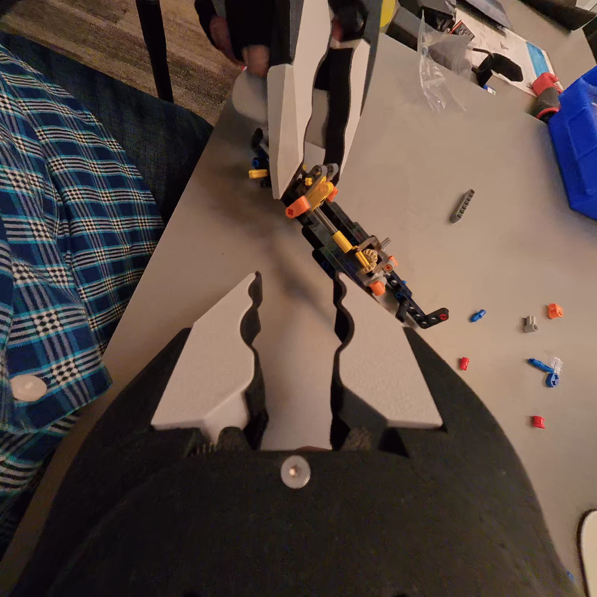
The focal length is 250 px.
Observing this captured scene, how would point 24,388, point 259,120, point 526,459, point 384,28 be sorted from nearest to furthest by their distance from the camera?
point 24,388
point 259,120
point 526,459
point 384,28

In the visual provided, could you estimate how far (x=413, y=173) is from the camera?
0.900 ft

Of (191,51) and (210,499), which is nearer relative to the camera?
(210,499)

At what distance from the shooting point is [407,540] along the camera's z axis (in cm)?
4.1

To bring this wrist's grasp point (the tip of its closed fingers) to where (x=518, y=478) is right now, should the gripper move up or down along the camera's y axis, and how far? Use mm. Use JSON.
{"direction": "down", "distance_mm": 52}

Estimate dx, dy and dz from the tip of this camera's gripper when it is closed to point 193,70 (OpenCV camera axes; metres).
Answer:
(-0.488, -1.044, 1.010)

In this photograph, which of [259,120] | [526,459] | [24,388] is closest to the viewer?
[24,388]

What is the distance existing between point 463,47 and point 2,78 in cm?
46.0

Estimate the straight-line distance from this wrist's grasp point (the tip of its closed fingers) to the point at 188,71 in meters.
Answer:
1.524

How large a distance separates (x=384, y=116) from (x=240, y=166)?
19.7 centimetres

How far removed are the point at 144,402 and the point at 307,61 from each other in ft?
0.560

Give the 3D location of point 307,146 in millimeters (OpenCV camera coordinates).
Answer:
(9, -146, 241)

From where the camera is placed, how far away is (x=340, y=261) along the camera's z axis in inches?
6.39

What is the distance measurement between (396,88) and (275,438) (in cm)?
41.3

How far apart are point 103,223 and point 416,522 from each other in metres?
0.222

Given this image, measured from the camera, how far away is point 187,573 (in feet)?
0.124

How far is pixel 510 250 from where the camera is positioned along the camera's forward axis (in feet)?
0.917

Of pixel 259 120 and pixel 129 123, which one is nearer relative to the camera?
pixel 259 120

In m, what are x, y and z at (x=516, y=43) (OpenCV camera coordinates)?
(0.465, -0.544, 0.534)

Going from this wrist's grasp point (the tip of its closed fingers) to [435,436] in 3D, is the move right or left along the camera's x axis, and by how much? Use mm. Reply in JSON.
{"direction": "right", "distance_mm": 32}

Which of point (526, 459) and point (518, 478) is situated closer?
point (518, 478)

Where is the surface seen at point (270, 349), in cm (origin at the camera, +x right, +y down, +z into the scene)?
(-1.9, 3.5, 17.0)

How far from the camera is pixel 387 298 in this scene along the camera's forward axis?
211 millimetres

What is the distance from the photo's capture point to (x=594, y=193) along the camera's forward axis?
1.019ft

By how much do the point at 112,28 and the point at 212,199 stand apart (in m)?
1.610

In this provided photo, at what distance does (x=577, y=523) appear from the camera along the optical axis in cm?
19.4

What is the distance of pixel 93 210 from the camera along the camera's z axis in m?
0.169
